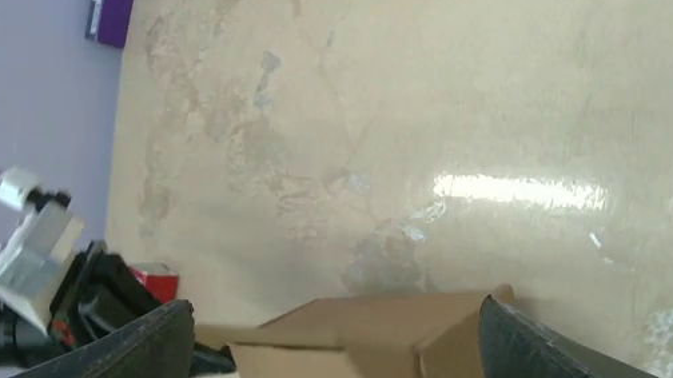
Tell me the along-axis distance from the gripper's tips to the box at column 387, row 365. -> ~42 mm
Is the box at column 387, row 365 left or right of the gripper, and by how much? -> right: 27 mm
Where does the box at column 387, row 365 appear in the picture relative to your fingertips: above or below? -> below
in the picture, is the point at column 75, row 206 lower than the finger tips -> no
